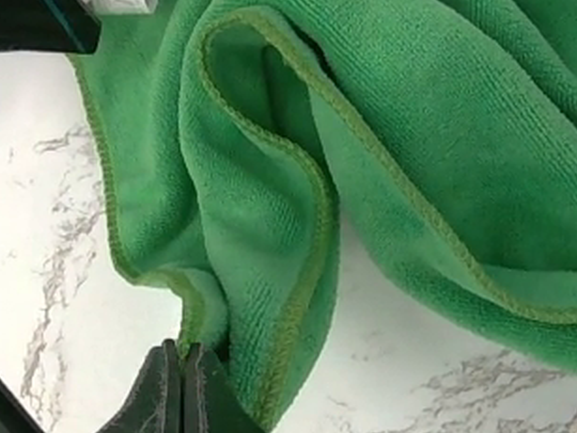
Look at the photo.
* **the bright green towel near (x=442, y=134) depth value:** 21.2cm
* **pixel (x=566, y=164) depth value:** 21.1cm
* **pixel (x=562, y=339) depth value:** 20.7cm
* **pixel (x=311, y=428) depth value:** 27.2cm
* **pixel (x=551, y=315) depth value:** 20.1cm
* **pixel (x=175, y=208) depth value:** 27.1cm
